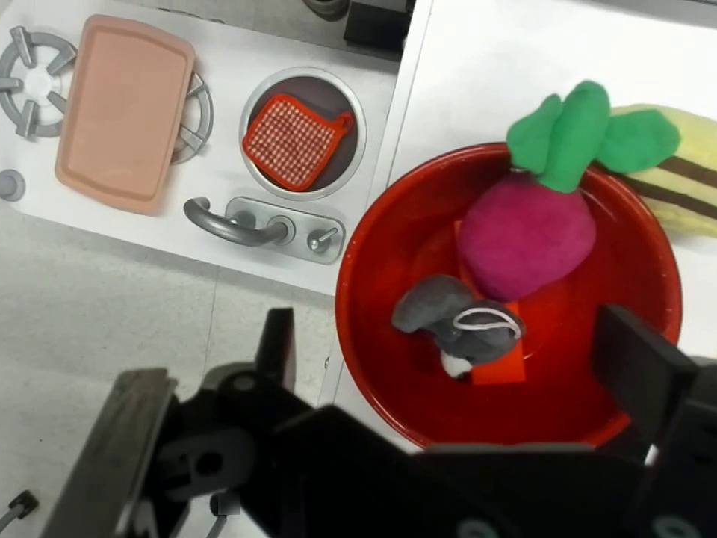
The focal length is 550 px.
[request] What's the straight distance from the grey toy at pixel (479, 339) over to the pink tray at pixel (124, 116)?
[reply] 0.604 meters or so.
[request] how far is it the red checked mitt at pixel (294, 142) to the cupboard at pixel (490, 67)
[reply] I'd say 0.454 meters.
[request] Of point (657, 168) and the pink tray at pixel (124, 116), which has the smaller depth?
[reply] point (657, 168)
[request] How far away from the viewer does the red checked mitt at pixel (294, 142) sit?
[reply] 0.723 meters.
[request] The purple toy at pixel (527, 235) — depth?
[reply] The depth is 0.247 meters.
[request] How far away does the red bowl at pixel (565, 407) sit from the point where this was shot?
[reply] It's 0.294 meters away.
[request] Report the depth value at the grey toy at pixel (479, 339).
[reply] The depth is 0.275 meters.
